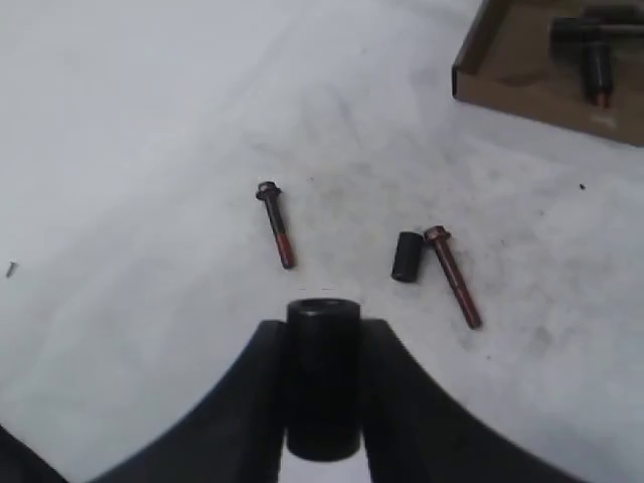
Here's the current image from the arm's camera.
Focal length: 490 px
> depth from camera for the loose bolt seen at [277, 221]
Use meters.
0.383
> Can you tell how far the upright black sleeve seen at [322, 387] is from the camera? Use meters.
0.108
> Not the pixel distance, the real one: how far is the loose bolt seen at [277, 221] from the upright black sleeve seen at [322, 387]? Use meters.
0.280
